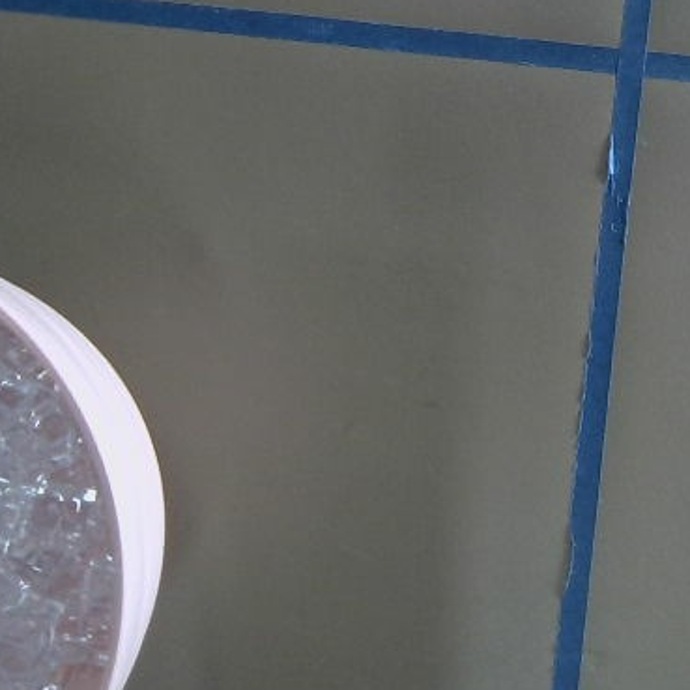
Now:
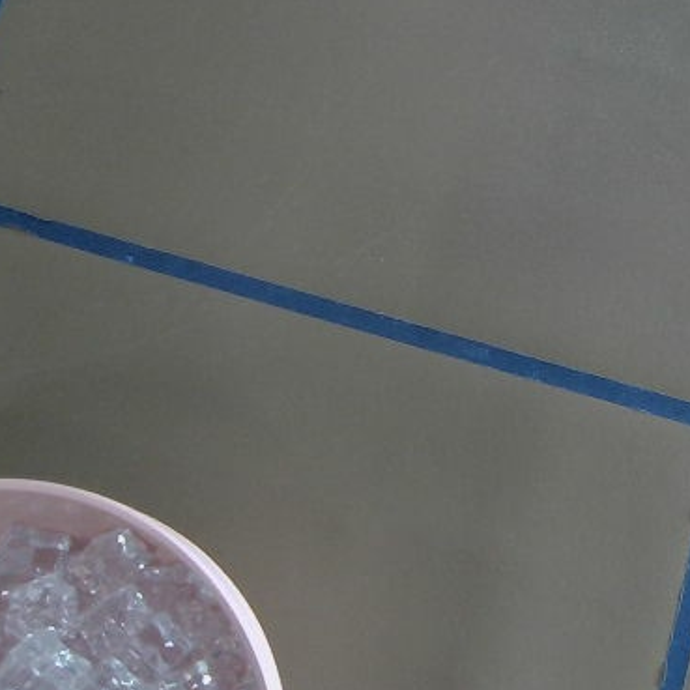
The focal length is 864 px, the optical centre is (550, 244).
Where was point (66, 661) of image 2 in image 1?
out of view
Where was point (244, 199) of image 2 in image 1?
out of view
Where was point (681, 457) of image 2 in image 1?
[577, 108]
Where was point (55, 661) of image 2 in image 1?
out of view
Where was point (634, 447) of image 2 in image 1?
[521, 107]
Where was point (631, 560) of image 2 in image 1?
[535, 230]
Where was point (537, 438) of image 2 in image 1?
[407, 116]
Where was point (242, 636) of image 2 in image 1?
[37, 348]
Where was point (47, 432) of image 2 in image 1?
out of view
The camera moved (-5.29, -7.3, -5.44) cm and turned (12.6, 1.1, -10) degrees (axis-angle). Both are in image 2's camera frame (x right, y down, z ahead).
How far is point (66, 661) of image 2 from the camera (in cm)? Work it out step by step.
Same point in image 1: out of view, so can't triangulate
Depth by eye: about 31.6 cm
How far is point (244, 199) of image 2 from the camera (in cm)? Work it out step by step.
Same point in image 1: out of view, so can't triangulate
Depth by eye: about 41.1 cm
